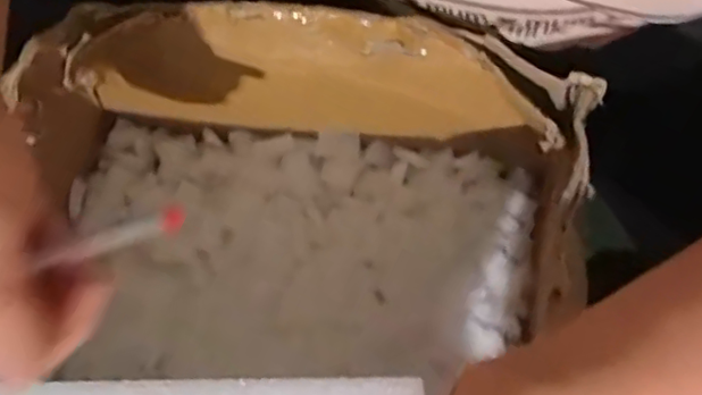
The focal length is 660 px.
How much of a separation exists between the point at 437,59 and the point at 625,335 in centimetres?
18.4

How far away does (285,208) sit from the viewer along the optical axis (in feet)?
1.49

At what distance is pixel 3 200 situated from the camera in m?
0.22

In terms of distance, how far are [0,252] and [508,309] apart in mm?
327

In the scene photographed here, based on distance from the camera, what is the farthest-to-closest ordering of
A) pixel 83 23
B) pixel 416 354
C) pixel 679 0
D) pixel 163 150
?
pixel 163 150 > pixel 416 354 > pixel 83 23 > pixel 679 0

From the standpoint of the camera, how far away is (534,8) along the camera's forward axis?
0.33 m

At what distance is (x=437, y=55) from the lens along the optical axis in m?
0.37

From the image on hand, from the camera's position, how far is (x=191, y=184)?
0.46 m

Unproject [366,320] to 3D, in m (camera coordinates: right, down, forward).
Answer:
(0.008, 0.080, 0.435)

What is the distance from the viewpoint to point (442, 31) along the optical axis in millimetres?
363

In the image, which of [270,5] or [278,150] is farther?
[278,150]

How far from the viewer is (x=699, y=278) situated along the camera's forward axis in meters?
0.26

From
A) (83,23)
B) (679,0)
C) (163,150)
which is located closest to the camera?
(679,0)

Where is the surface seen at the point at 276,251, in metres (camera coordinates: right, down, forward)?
(-0.052, 0.036, 0.446)

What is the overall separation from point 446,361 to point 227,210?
0.571 ft

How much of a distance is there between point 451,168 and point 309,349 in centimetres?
15.4

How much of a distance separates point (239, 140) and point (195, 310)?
12.2cm

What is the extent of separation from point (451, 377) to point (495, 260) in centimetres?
8.4

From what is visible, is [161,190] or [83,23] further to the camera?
[161,190]

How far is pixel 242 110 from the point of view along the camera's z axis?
440 millimetres

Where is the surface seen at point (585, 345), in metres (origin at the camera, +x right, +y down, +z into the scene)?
(0.089, 0.056, 0.264)

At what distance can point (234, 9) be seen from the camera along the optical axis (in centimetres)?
36.5
